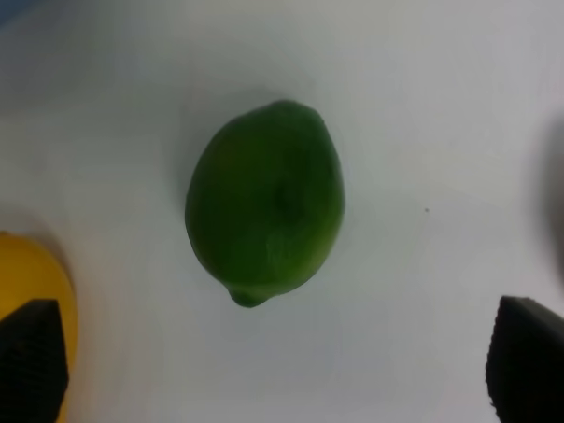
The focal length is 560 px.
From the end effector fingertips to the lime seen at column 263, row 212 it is 8.8 cm.
